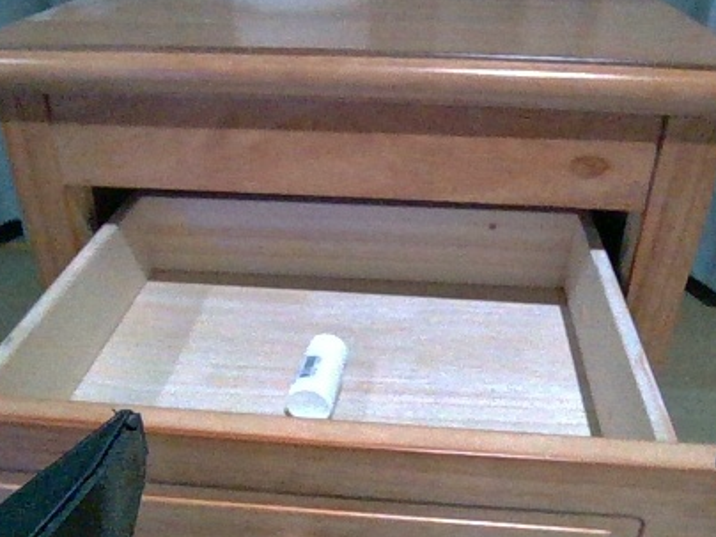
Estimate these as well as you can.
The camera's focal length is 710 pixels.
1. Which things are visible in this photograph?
A wooden cabinet, an open drawer, a white cylindrical container and a dark gripper part.
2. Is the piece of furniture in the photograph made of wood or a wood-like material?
Yes, it is.
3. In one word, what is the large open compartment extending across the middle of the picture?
Drawer
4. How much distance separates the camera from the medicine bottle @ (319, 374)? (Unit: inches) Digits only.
16.9
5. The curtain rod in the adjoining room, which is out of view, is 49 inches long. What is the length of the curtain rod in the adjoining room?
The curtain rod in the adjoining room is 49 inches long.
